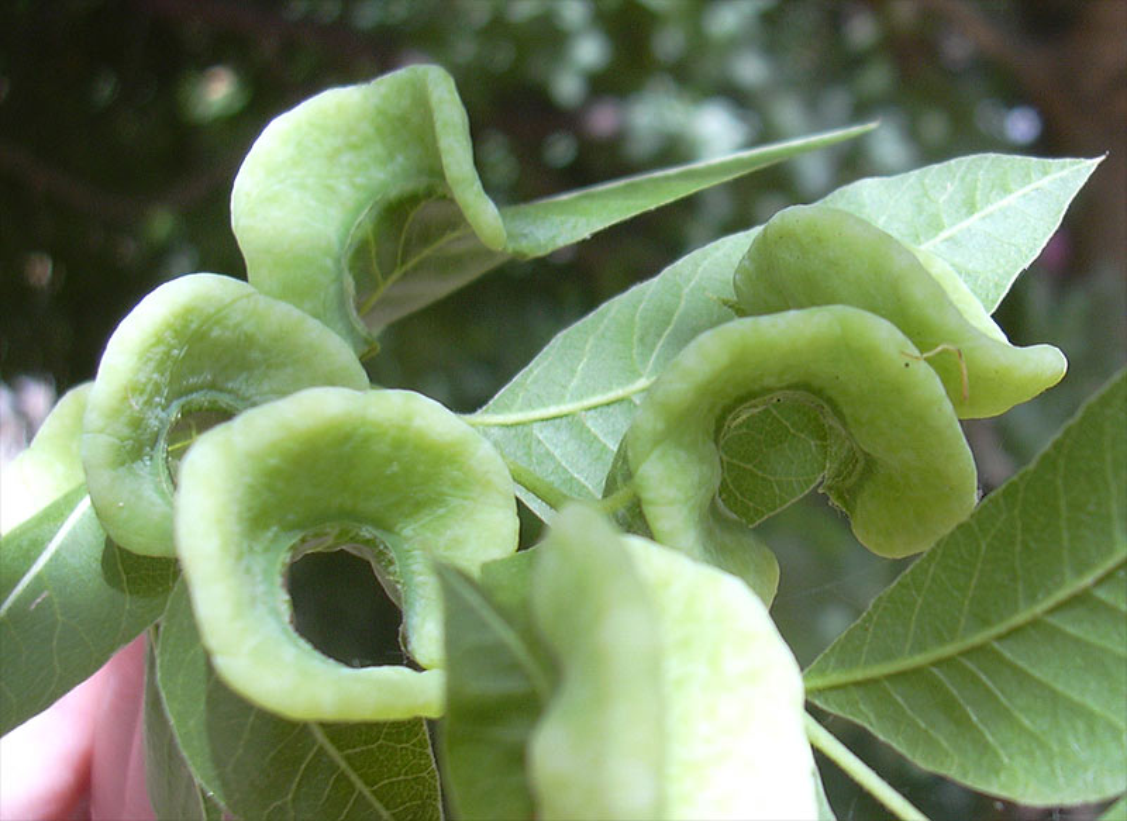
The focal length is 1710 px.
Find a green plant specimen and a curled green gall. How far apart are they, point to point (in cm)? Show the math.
Green plant specimen: at (334, 503), depth ≈ 12.2 cm
Curled green gall: at (845, 441), depth ≈ 13.2 cm
Offset in the image plane ≈ 3.8 cm
Depth offset = 13.2 - 12.2 = 1.0 cm
Total distance = √(offset in the image plane² + depth offset²) = √(3.8² + 1.0²) = 3.9 cm
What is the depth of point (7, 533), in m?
0.145
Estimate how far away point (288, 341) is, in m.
0.130
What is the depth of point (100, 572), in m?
0.143
